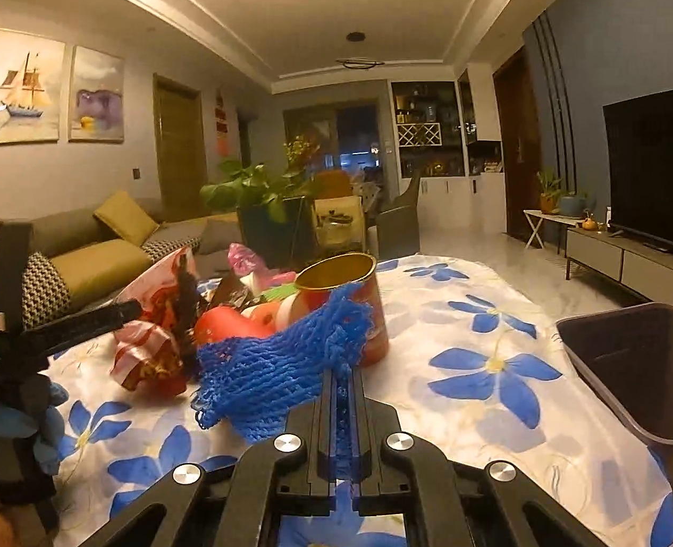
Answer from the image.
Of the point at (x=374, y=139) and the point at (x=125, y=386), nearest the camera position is the point at (x=125, y=386).
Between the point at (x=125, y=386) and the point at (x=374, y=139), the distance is 526.2 cm.
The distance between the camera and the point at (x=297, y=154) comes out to 381.7 cm.
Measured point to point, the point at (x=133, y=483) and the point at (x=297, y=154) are 399.9 cm apart.
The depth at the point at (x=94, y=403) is 24.8 cm.
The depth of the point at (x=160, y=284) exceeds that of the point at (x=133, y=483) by 19.0 cm.
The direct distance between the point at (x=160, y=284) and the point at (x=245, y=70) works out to 437.5 cm.
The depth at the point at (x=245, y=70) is 364.3 cm.
